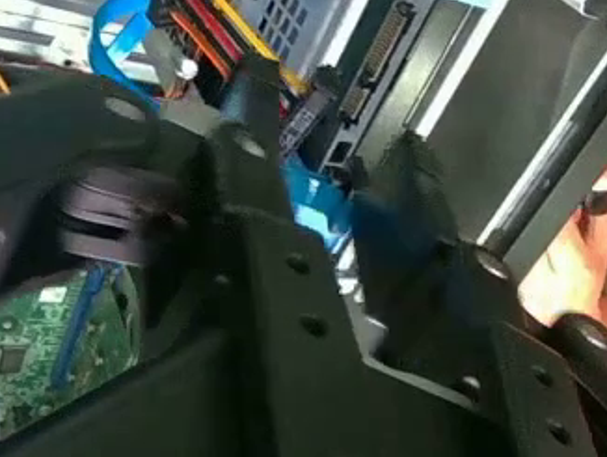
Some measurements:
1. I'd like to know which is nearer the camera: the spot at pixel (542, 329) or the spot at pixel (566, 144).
spot at pixel (542, 329)
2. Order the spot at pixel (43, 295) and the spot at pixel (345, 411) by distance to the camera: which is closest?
spot at pixel (345, 411)
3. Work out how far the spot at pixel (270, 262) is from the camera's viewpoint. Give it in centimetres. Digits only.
8.8
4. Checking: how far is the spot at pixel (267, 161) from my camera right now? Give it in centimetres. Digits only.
12.0
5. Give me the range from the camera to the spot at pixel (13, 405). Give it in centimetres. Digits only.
45.6
